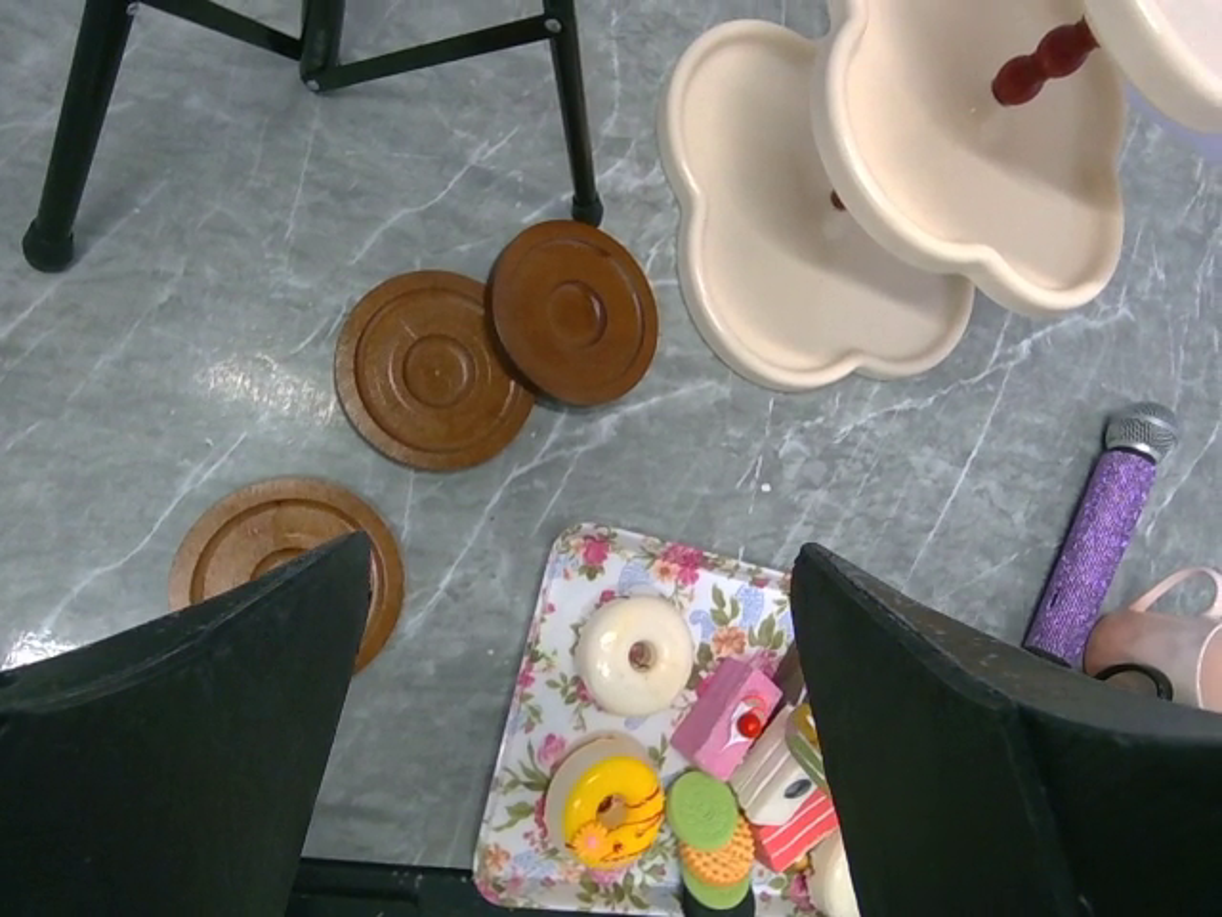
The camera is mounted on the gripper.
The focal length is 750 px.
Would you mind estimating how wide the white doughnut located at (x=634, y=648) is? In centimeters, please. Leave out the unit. 7
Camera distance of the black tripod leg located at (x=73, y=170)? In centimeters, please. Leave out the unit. 30
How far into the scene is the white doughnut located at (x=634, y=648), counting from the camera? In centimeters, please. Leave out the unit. 44
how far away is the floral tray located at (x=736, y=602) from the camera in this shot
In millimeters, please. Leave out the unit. 483
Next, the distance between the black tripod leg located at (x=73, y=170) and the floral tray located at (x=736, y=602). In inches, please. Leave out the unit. 16
